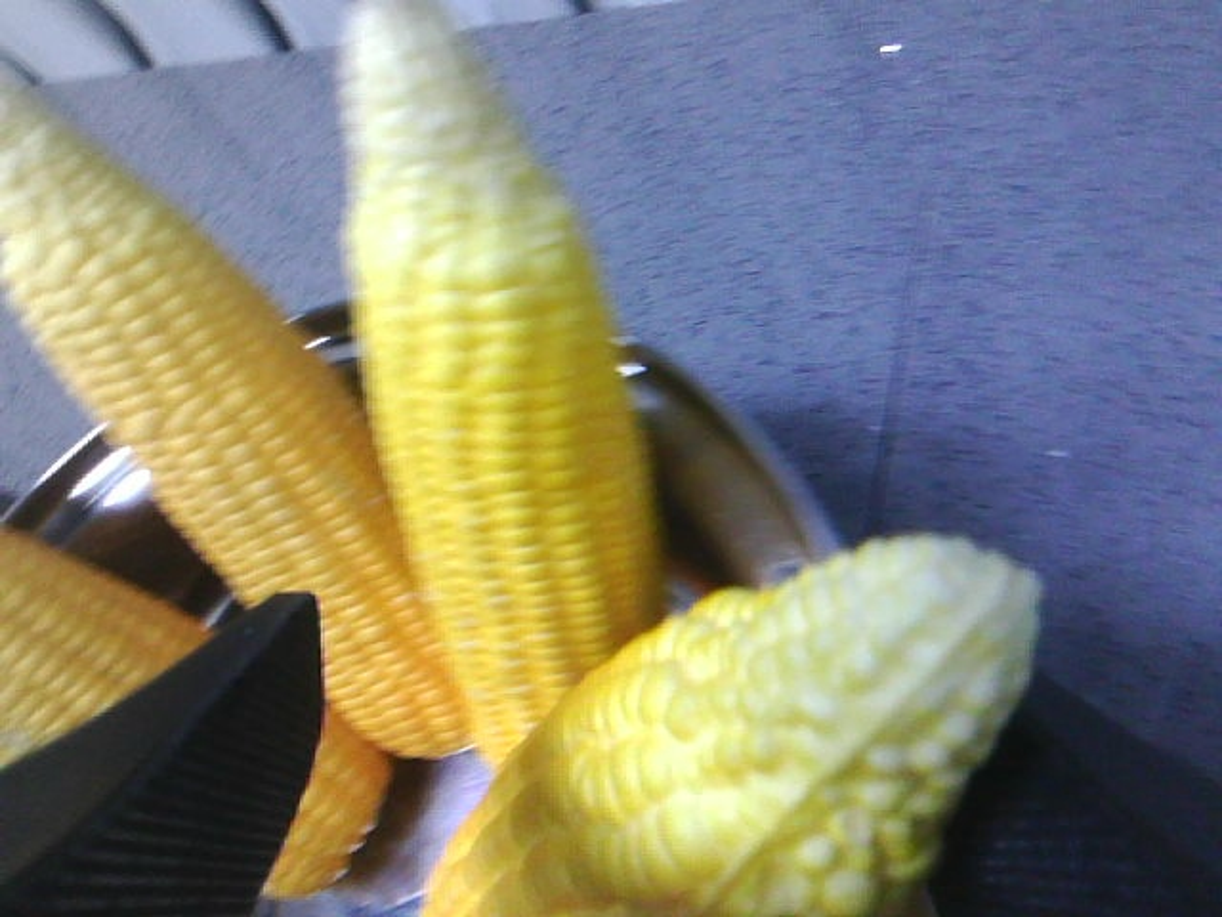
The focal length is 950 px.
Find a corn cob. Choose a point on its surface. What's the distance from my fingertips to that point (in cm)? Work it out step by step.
Where the fingertips would meet: pixel (611, 670), depth ≈ 12.0 cm
Corn cob: pixel (510, 449), depth ≈ 15.1 cm
Forward = object depth - fingertip depth = 15.1 - 12.0 = 3.1 cm
Right of the fingertips ≈ -1.6 cm
Down from the fingertips ≈ -2.7 cm
Distance = √(forward² + right² + down²) = √(3.1² + (-1.6)² + (-2.7)²) = 4.4 cm
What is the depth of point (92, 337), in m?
0.18
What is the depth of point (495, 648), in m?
0.17
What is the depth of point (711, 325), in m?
0.37
